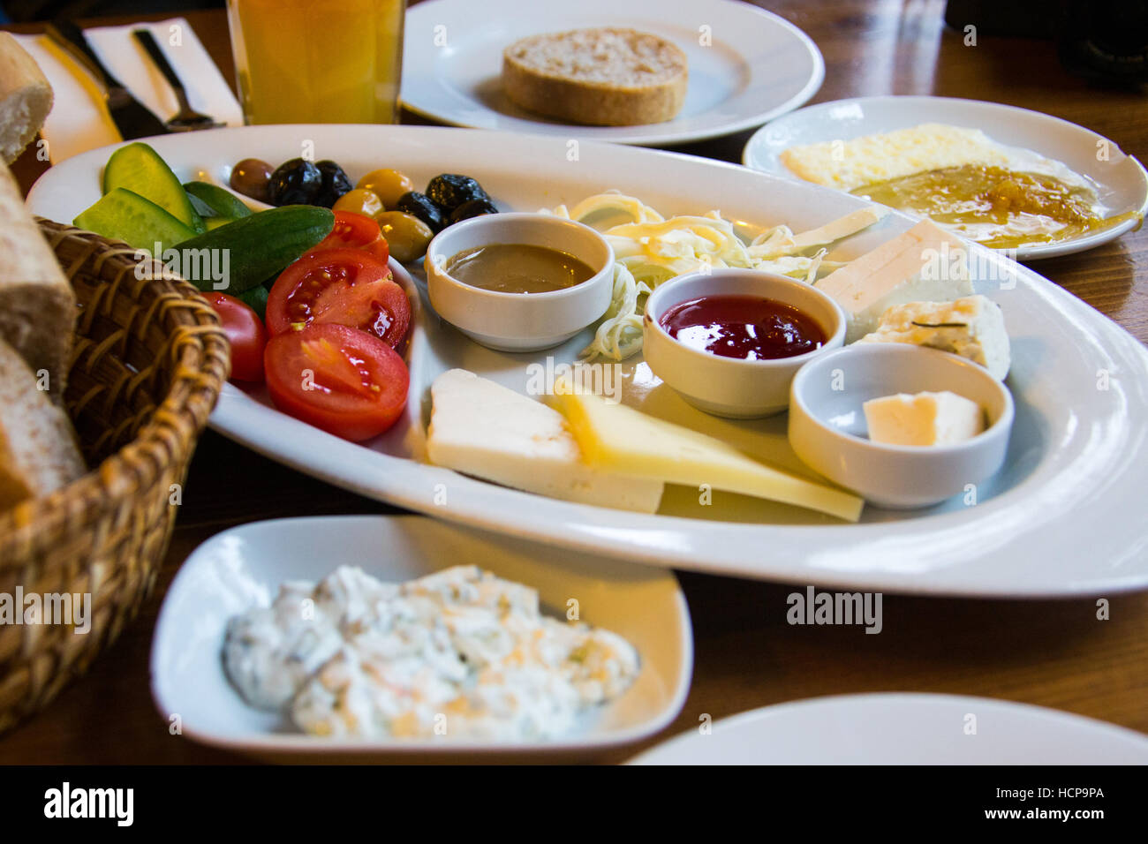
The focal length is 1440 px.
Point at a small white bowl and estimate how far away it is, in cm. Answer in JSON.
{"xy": [890, 463], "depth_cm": 42.1}
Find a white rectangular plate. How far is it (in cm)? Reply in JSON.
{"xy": [404, 557], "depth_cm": 41.5}
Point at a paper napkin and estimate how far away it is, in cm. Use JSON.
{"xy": [133, 72], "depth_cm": 73.0}
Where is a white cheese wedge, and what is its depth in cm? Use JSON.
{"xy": [684, 455], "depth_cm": 43.6}
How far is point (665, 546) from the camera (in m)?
0.404
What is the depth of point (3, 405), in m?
0.368
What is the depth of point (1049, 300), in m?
0.518
